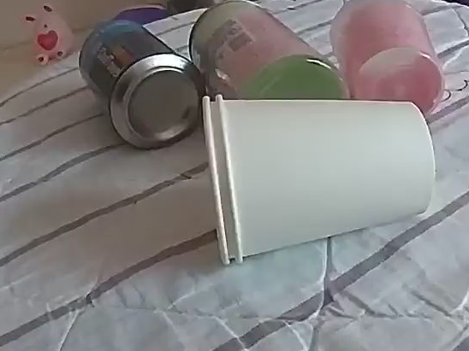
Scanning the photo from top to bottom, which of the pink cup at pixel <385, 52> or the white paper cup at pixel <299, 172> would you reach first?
the pink cup
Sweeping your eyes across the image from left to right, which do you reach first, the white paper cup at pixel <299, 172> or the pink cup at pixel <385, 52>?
the white paper cup
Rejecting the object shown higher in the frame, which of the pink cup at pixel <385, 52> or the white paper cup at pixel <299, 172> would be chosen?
the white paper cup
